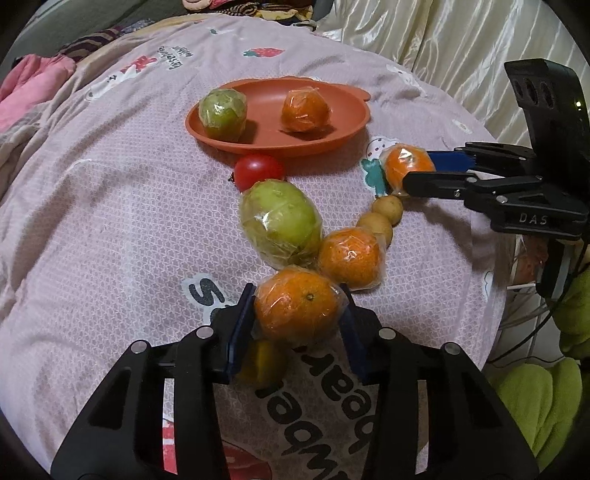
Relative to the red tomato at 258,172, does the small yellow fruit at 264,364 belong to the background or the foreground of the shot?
the foreground
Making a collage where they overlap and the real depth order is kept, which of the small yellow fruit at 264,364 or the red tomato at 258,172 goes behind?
the red tomato
